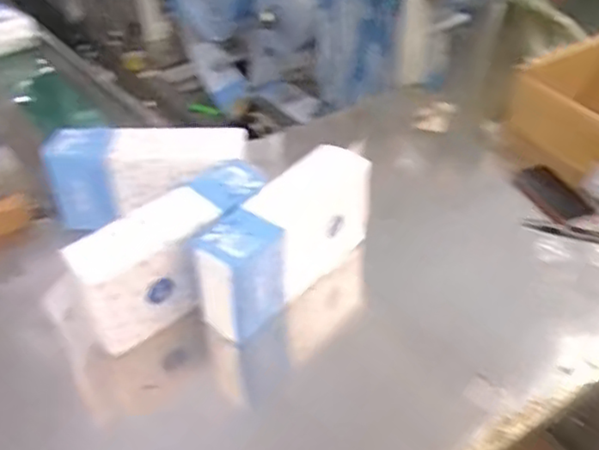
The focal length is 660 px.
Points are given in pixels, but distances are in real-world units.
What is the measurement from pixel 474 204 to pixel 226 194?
1.723 ft

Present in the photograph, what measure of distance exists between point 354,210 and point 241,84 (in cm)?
185.7

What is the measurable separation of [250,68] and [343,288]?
1.77 meters

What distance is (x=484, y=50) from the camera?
1.93 m

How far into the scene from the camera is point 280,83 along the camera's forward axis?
2751mm

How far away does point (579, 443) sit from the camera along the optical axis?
4.465 feet

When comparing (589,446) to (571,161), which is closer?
(571,161)

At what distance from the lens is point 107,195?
1.11 meters

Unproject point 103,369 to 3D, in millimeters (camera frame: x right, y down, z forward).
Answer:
(-280, 206, 928)

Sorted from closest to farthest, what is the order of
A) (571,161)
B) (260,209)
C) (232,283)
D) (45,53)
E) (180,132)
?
1. (232,283)
2. (260,209)
3. (180,132)
4. (571,161)
5. (45,53)

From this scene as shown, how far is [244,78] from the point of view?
2.74 m

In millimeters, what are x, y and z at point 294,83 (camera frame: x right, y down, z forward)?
(-22, -590, 2753)

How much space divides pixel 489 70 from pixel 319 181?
1.18m

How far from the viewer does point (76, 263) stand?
848 millimetres

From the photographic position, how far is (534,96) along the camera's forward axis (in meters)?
1.22

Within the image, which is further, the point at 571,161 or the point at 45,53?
the point at 45,53

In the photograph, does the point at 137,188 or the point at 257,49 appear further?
the point at 257,49

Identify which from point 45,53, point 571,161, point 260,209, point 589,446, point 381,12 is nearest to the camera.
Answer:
point 260,209

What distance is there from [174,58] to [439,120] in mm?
1733

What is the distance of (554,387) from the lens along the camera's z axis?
897 millimetres

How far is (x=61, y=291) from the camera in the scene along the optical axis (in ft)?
2.78

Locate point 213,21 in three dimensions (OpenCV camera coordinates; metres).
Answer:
(-0.352, -0.830, 2.704)

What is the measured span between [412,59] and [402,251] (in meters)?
0.89
